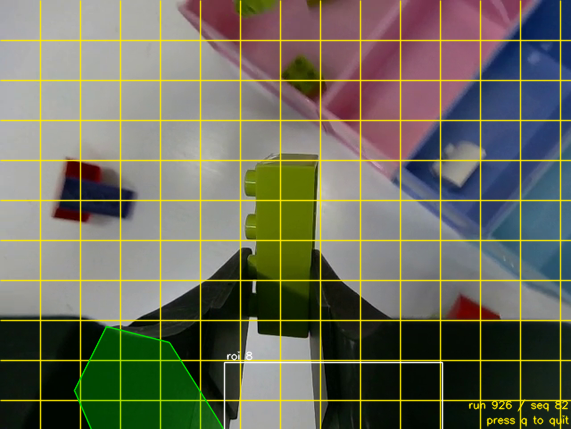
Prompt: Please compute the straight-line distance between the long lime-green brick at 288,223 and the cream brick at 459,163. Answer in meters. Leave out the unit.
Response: 0.21

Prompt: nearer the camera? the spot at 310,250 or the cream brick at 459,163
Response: spot at 310,250

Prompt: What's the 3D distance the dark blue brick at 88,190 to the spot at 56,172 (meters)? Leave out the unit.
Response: 0.09

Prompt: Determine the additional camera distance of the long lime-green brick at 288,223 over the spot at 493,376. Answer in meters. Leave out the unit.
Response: 0.08

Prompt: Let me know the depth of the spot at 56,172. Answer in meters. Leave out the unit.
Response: 0.39

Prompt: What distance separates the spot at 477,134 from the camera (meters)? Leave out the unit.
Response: 0.31

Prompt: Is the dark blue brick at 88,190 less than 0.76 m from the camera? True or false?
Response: true

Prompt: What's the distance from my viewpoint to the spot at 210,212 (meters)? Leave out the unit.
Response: 0.36

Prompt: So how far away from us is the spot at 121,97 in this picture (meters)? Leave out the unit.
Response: 0.38

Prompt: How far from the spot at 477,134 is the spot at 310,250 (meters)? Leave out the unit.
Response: 0.26

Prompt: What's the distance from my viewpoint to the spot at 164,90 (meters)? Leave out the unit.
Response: 0.37

